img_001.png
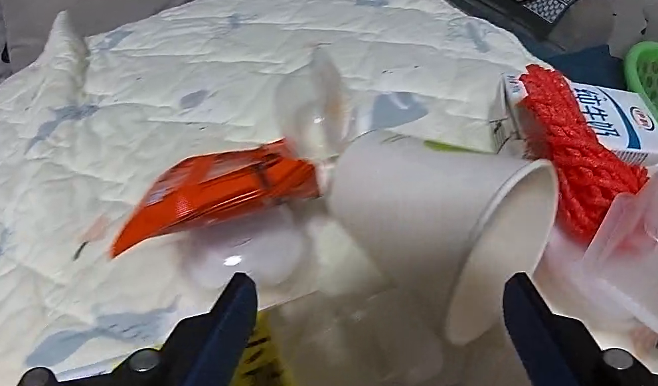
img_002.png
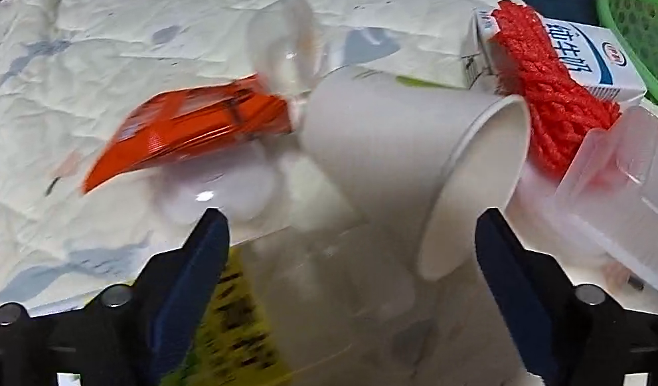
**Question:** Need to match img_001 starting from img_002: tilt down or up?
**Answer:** up

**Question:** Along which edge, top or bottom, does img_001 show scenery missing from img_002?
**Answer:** top

